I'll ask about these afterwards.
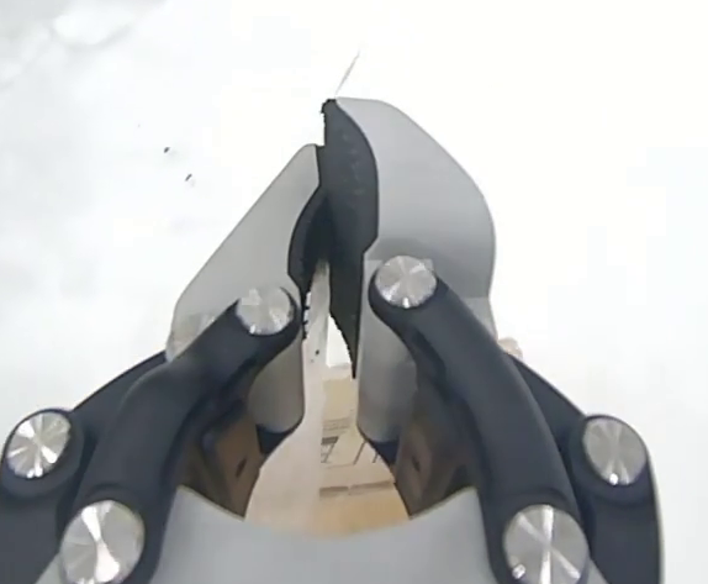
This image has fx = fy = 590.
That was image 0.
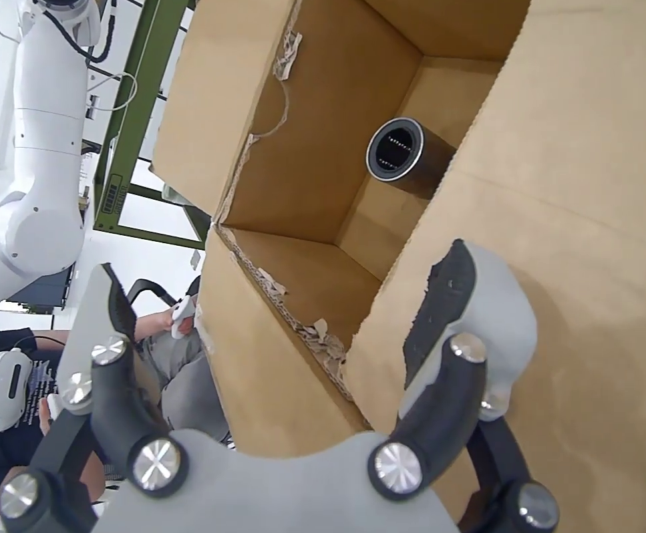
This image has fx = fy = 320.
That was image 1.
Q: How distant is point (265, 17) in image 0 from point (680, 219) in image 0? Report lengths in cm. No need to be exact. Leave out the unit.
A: 26
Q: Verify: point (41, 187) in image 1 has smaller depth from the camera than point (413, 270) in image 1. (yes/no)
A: no
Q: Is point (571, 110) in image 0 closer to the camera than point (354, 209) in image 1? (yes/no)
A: yes
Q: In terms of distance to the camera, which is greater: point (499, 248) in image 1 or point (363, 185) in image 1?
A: point (363, 185) in image 1
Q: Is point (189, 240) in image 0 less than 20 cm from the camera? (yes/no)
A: no
